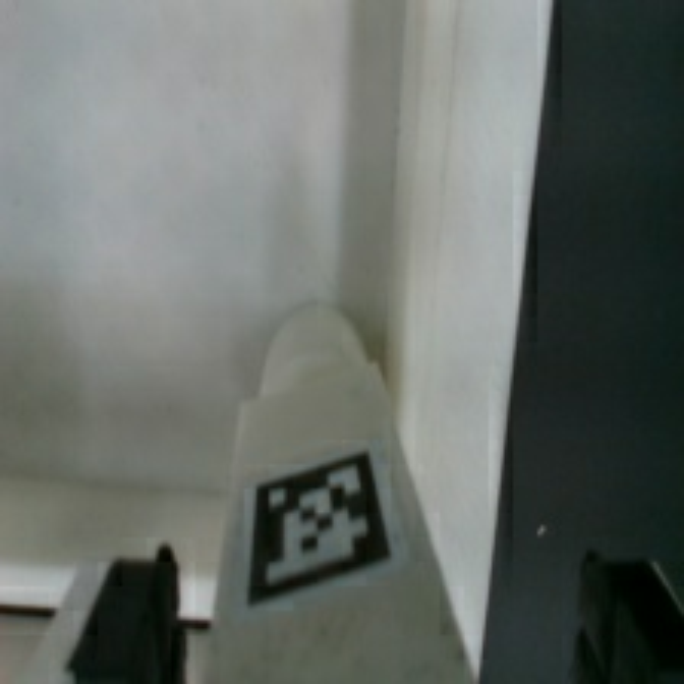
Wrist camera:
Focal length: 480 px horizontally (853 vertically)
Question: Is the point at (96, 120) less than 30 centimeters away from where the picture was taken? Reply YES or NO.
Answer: YES

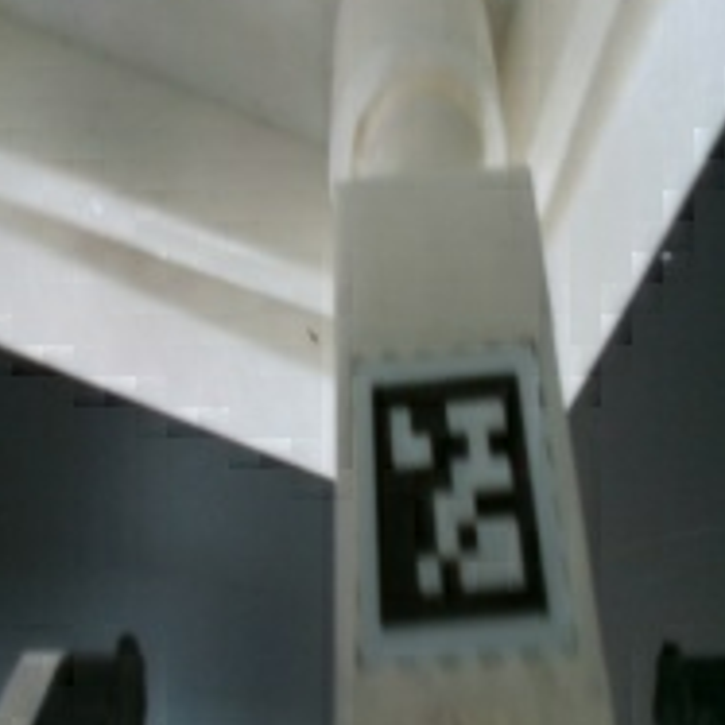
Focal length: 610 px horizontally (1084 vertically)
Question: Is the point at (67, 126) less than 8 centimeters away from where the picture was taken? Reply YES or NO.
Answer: NO

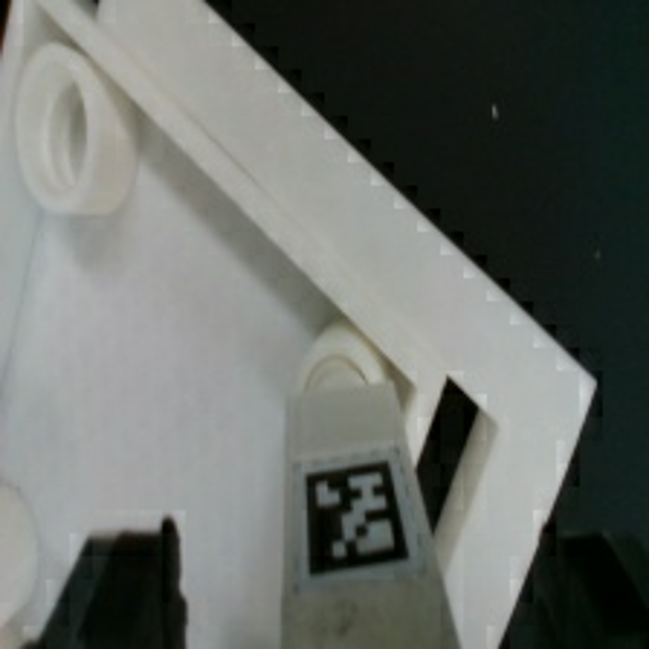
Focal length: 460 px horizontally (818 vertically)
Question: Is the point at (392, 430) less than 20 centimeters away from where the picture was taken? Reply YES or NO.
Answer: YES

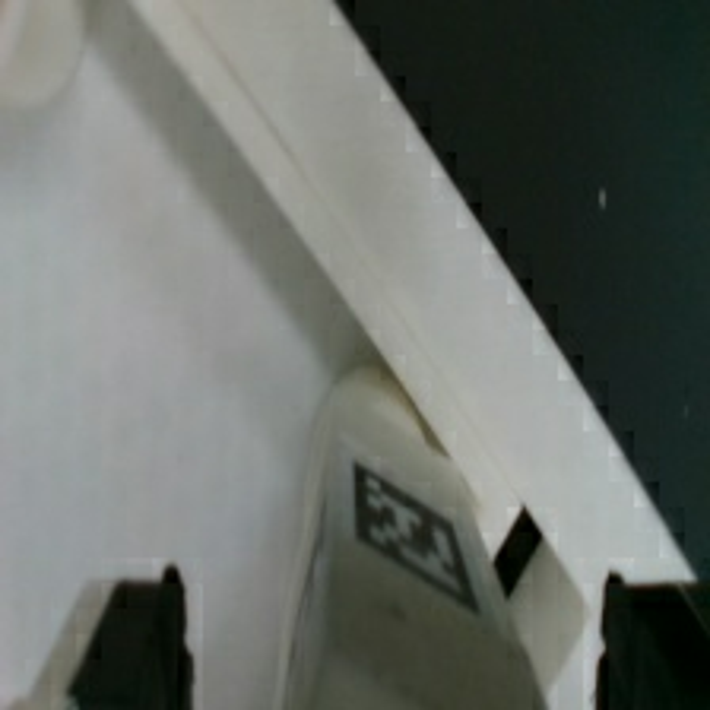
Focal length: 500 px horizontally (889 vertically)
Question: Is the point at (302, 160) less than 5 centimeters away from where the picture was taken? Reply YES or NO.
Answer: NO

